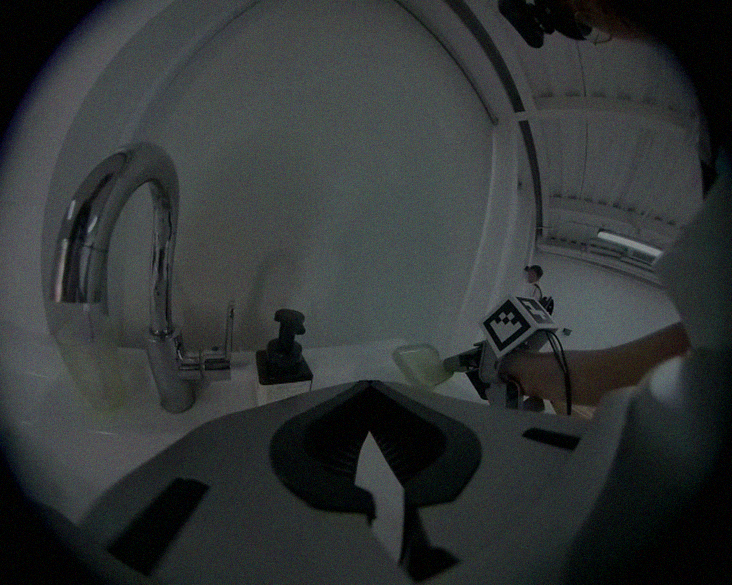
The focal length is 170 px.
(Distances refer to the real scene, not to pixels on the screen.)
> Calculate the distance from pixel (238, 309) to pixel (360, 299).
Approx. 34 cm.
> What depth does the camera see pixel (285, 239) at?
Approx. 36 cm.
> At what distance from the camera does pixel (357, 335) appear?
Approx. 56 cm.
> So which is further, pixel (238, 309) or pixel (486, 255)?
Pixel (486, 255).
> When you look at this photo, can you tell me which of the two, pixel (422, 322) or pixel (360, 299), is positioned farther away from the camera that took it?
Pixel (422, 322).
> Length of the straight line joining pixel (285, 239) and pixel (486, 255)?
Approx. 123 cm.
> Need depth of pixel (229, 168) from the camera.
Approx. 25 cm.
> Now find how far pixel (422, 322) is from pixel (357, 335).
Approx. 40 cm.
